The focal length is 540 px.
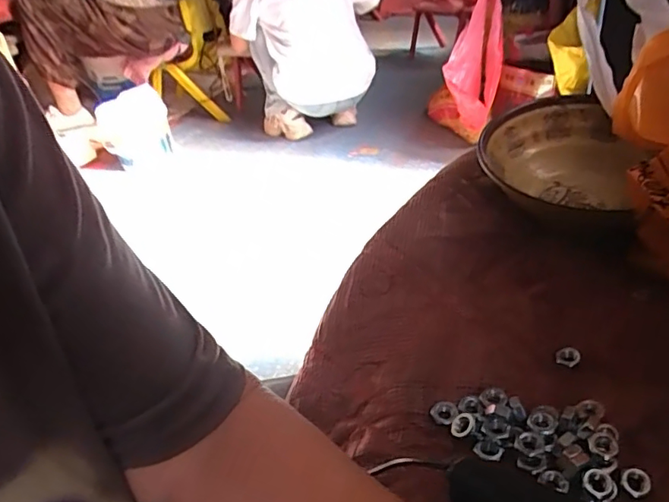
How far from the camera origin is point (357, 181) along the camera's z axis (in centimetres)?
189.4

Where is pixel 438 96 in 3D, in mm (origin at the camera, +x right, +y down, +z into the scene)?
(391, -557, 1995)

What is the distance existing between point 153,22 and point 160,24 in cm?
2.5

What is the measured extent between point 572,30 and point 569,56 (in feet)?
0.218

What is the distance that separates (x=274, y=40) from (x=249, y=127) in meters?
0.463

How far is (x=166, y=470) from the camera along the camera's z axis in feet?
0.873

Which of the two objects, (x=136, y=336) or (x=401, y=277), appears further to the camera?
(x=401, y=277)

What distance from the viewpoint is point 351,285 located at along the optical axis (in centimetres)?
44.4

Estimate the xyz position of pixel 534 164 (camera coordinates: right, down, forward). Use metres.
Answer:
(0.190, -0.081, 0.496)

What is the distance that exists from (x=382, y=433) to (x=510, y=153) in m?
0.304

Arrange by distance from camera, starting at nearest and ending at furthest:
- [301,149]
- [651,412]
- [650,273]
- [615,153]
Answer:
1. [651,412]
2. [650,273]
3. [615,153]
4. [301,149]

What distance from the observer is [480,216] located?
1.530 ft

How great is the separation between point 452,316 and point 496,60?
1444 mm

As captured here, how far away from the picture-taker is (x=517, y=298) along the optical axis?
1.271 feet

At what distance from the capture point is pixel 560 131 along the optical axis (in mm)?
515

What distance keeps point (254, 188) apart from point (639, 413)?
6.238ft

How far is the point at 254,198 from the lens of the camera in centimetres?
213.4

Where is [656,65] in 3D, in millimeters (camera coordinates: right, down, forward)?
(183, -105, 293)

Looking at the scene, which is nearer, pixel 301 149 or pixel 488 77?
pixel 488 77

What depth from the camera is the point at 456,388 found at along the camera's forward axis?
1.077ft

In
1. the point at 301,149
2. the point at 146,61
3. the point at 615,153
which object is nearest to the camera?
the point at 615,153

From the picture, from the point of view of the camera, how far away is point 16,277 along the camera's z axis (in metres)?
0.208
